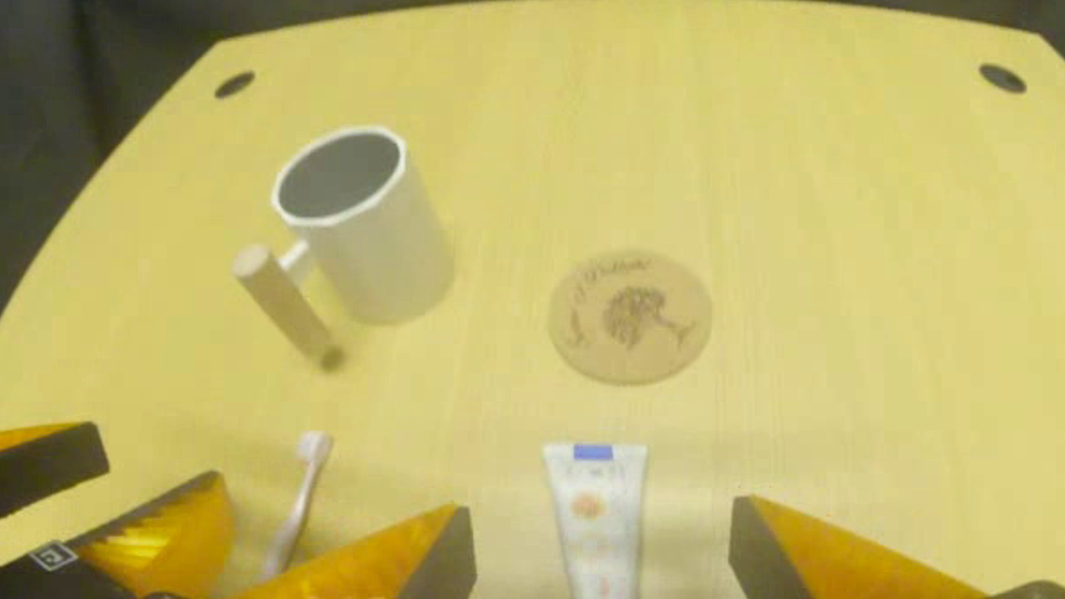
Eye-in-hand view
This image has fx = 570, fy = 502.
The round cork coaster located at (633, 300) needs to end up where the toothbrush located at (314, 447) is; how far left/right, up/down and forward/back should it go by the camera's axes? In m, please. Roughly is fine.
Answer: left: 0.18 meters, down: 0.09 meters, back: 0.06 meters
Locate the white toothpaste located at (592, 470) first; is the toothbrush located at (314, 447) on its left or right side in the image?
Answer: left
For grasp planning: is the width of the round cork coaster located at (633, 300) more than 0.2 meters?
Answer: nope
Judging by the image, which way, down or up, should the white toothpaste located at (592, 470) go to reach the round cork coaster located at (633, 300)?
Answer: up
